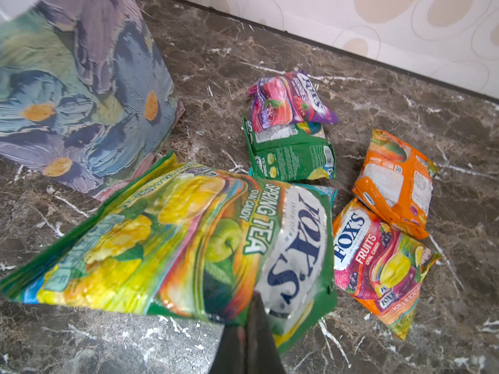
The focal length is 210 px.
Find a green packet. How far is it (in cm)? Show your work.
Position in the image: (292, 152)
Opposite edges: (248, 147), (334, 154)
Apparent size = √((334 − 248)² + (154 − 147)²) = 86 px
Physical size ≈ 14.7 cm
Distance from the camera = focal length × physical size / apparent size = 210 × 14.7 / 86 = 35.9 cm
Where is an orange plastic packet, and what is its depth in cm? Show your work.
Position in the image: (394, 183)
Opposite edges: (361, 170), (431, 195)
Apparent size = √((431 − 361)² + (195 − 170)²) = 74 px
Physical size ≈ 11.7 cm
Distance from the camera = focal length × physical size / apparent size = 210 × 11.7 / 74 = 33.2 cm
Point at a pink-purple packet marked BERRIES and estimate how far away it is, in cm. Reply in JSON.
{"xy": [288, 102], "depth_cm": 35.9}
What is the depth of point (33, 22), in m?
0.125
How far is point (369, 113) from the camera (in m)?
0.415
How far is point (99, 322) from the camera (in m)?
0.305
